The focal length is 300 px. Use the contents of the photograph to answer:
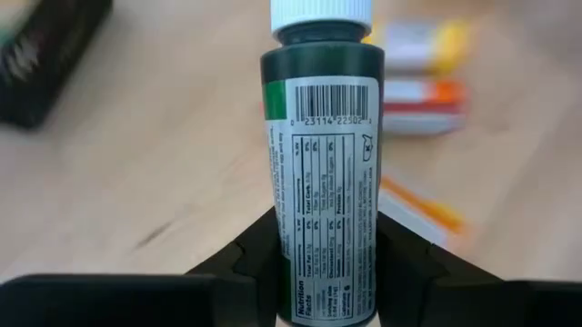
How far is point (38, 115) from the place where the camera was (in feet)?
0.649

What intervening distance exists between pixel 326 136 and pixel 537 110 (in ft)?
0.669

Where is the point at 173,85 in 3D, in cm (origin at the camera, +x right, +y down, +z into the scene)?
(-8.8, -5.9, 21.3)

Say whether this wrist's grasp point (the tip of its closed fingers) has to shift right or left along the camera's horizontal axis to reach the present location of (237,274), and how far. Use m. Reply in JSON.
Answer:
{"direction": "left", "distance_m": 0.021}

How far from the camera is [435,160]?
0.620 feet

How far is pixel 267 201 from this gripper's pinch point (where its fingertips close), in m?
0.078

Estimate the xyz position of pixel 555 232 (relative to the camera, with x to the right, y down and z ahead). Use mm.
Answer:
(155, 39, 173)

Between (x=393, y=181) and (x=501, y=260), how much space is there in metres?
0.075

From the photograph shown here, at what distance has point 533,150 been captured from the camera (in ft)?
0.621

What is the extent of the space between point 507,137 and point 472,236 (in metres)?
0.073

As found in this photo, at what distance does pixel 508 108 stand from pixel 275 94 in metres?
0.196

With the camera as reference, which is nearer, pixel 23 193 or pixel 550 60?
pixel 23 193

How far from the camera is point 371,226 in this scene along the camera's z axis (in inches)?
3.23

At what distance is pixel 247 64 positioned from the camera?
0.714 feet

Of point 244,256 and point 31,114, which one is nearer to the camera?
point 244,256

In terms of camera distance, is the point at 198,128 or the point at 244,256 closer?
the point at 244,256

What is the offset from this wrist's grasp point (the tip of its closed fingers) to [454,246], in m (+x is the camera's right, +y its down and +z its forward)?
(0.084, 0.028, 0.062)

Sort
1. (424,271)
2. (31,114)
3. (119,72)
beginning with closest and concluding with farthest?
(424,271) < (31,114) < (119,72)

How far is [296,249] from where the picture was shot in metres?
0.080

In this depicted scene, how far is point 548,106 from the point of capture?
0.199 m

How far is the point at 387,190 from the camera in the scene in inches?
7.21

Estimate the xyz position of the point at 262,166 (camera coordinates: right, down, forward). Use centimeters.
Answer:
(-2.0, 0.0, 19.1)

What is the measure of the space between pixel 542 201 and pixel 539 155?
30mm

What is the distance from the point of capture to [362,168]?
0.077 metres

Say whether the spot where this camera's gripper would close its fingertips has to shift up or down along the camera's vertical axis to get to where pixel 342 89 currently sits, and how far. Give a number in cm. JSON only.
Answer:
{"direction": "up", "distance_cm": 3.8}

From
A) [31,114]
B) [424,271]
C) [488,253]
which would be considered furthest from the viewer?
[31,114]

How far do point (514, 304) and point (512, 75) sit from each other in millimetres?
227
